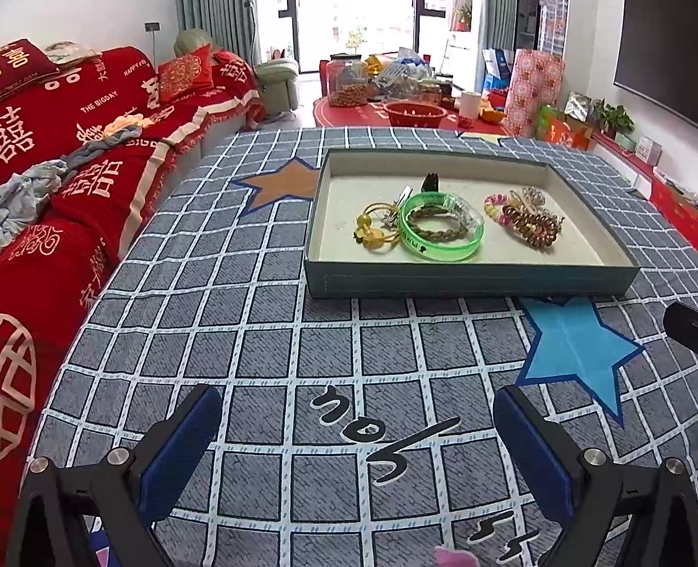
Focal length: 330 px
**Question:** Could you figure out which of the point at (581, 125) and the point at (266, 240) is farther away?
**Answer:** the point at (581, 125)

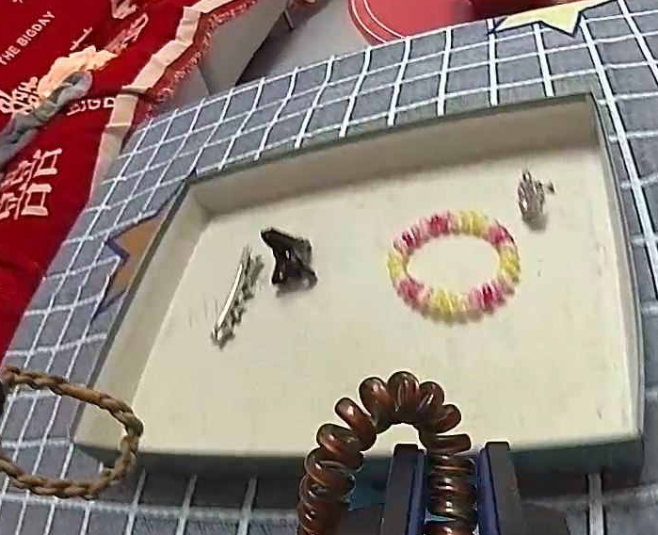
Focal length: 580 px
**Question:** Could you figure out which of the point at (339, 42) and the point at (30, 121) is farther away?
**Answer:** the point at (339, 42)

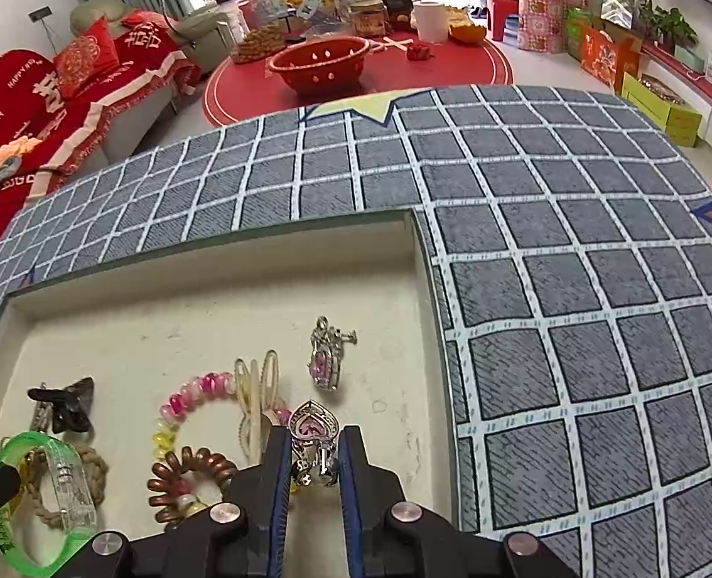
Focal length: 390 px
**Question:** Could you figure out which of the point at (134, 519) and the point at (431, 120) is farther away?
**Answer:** the point at (431, 120)

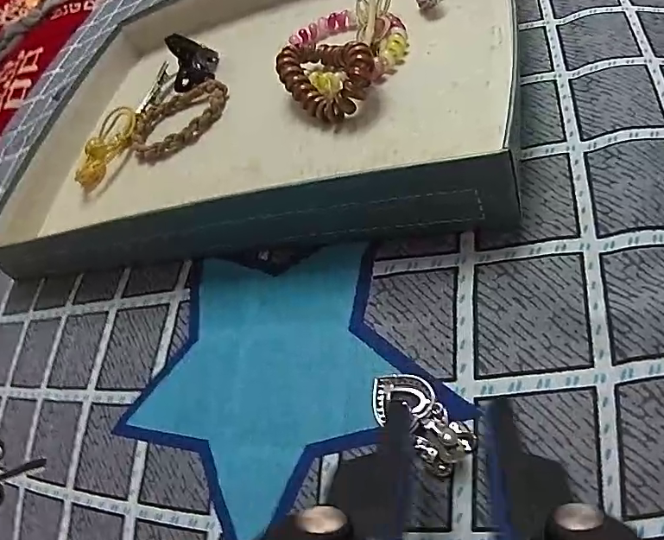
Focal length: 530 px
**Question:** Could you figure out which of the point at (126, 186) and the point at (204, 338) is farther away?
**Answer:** the point at (126, 186)

